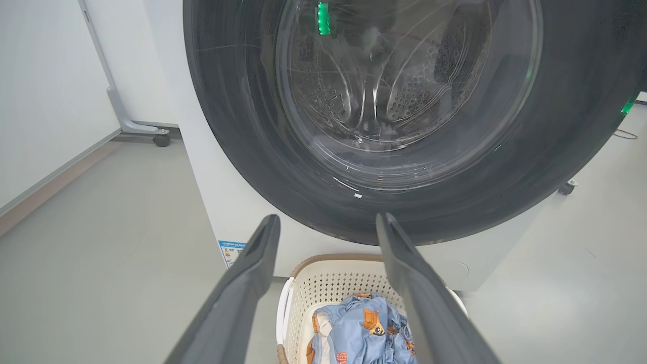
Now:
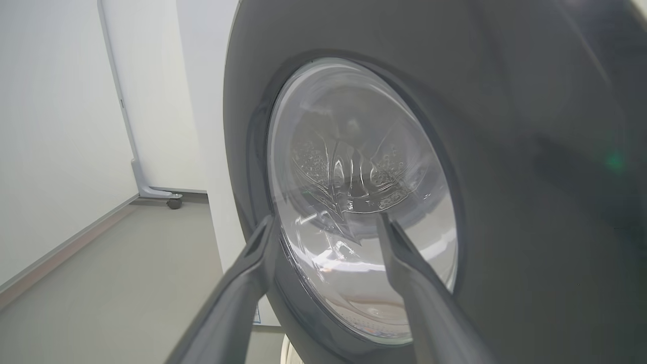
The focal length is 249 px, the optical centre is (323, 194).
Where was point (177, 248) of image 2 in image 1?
[165, 190]
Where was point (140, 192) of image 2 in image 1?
[122, 127]
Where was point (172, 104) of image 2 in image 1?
[145, 15]
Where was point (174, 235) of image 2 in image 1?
[162, 176]
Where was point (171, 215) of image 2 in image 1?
[158, 153]
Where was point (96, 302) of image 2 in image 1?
[77, 246]
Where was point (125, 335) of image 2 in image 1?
[109, 283]
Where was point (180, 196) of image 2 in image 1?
[167, 132]
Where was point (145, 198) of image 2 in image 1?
[128, 134]
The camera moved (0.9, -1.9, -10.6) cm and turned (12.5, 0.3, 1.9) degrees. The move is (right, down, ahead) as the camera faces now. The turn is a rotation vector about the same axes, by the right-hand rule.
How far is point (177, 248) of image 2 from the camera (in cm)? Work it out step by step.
In image 1: (165, 190)
Lens distortion: small
Without the rotation = (165, 190) rotated by (-12.5, -0.3, -1.9) degrees = (160, 251)
Shift in x = 160 − 177 = -17 px
Pixels from centre = 160 − 323 = -163 px
Depth = (focal length × move right − pixels from centre × move ahead) ÷ shift = (249 × 0.9 − (-163) × (-10.6)) ÷ (-17) = (224.1 − 1727.8) ÷ (-17) = -1503.7 ÷ (-17) = 88.5 cm
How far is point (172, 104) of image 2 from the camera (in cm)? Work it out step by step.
In image 1: (145, 15)
Lens distortion: too large to triangulate
Depth ≈ 94.8 cm
